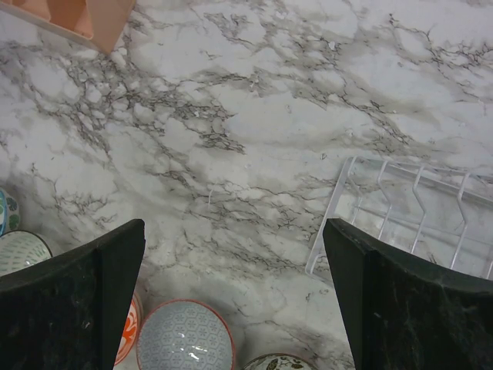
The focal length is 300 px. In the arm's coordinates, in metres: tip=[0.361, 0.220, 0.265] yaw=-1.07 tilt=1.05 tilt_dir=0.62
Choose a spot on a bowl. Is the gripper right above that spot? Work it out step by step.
Bowl: at (183, 334)
Spot straight below the gripper: (278, 229)
Error right in the image ≈ -0.112 m
Error up in the image ≈ -0.123 m
Image right, in the arm's axes = (cos(yaw), sin(yaw)) = (cos(-1.07), sin(-1.07)) = (0.480, -0.877)
Image up, in the arm's axes = (-sin(yaw), cos(yaw)) = (0.877, 0.480)
Move = error right × image right + error up × image up = -0.112 × (0.480, -0.877) + (-0.123) × (0.877, 0.480) = (-0.162, 0.039) m
New position = tip + move = (0.361, 0.220) + (-0.162, 0.039) = (0.199, 0.259) m
Distance to move = √((-0.162)² + 0.039²) = 0.167 m
Lined up (within 0.02 m)? 0.167 ≥ 0.02, so no
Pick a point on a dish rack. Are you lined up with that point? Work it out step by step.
Dish rack: at (428, 211)
Spot straight below the gripper: (278, 229)
Error right in the image ≈ 0.182 m
Error up in the image ≈ 0.018 m
Image right, in the arm's axes = (cos(yaw), sin(yaw)) = (cos(-1.07), sin(-1.07)) = (0.480, -0.877)
Image up, in the arm's axes = (-sin(yaw), cos(yaw)) = (0.877, 0.480)
Move = error right × image right + error up × image up = 0.182 × (0.480, -0.877) + 0.018 × (0.877, 0.480) = (0.103, -0.151) m
New position = tip + move = (0.361, 0.220) + (0.103, -0.151) = (0.464, 0.069) m
Distance to move = √(0.103² + (-0.151)²) = 0.183 m
Lined up (within 0.02 m)? 0.183 ≥ 0.02, so no
